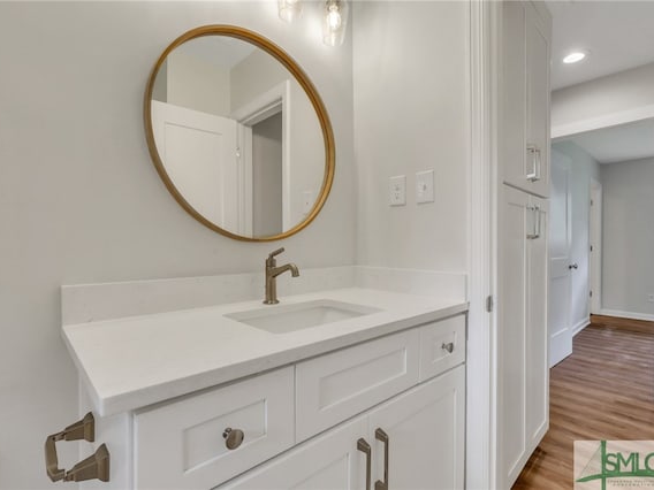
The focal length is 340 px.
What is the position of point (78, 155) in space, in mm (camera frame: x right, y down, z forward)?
(-668, -240, 916)

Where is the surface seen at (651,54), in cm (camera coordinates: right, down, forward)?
(223, -131, 238)

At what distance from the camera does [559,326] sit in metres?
3.08

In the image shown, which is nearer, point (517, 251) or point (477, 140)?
point (477, 140)

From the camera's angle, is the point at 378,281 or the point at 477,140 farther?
the point at 378,281

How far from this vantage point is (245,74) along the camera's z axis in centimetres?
126

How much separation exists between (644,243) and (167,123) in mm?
6370

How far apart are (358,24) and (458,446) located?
71.8 inches

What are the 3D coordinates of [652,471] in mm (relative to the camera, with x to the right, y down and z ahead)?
(1543, 1074, 1644)

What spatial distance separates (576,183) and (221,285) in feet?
14.2

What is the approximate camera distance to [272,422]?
2.20 ft

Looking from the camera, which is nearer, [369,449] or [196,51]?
[369,449]

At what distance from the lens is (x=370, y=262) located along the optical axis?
62.5 inches

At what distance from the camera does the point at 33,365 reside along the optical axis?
86cm

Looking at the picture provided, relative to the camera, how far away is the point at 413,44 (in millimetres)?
1405

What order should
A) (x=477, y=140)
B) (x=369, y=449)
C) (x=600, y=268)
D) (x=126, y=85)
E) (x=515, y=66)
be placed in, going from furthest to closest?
(x=600, y=268) > (x=515, y=66) > (x=477, y=140) > (x=126, y=85) > (x=369, y=449)

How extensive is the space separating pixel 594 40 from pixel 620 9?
1.00ft

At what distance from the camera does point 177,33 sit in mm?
1099

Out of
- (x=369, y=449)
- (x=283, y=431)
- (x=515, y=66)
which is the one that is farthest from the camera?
(x=515, y=66)

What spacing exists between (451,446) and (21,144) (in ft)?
5.04

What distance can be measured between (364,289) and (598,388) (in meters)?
2.23

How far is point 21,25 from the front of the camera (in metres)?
0.84

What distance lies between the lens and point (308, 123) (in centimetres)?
147
